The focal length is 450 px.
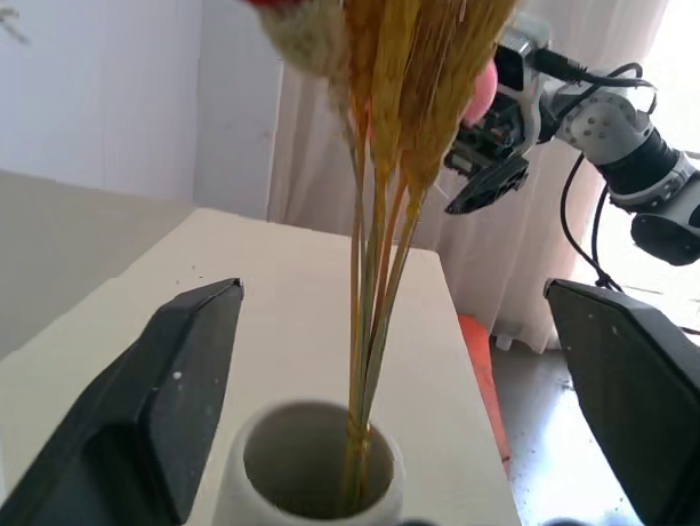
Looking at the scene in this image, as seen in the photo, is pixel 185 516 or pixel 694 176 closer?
pixel 185 516

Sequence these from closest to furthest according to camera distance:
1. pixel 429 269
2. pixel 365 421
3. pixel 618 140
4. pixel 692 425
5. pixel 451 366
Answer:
pixel 692 425 < pixel 365 421 < pixel 618 140 < pixel 451 366 < pixel 429 269

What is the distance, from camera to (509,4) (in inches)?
3.42

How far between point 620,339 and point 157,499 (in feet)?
0.256

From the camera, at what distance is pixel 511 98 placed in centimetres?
30.2

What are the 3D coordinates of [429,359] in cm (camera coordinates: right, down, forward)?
(7.9, 9.6, 45.0)

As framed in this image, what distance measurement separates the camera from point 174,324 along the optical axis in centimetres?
7.4

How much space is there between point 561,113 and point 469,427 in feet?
0.858

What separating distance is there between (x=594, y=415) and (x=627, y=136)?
0.343m

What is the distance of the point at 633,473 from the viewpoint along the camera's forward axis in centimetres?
7.3

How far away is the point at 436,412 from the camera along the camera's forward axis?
14.91 inches

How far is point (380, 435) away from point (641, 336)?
0.385ft

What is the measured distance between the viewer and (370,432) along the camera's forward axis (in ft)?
0.498

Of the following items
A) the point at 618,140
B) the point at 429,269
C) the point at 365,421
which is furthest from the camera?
the point at 429,269

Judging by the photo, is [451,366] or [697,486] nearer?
[697,486]

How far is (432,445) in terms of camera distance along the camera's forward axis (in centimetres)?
34.4

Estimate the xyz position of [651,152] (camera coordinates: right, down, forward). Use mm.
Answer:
(243, -89, 359)

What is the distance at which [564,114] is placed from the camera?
354 millimetres

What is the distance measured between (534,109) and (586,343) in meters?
0.260

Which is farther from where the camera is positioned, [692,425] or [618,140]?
[618,140]

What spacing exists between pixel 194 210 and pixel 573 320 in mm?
714

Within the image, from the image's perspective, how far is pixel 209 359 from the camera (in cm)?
8.0

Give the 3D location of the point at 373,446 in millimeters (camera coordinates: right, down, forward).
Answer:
(9, 69, 169)
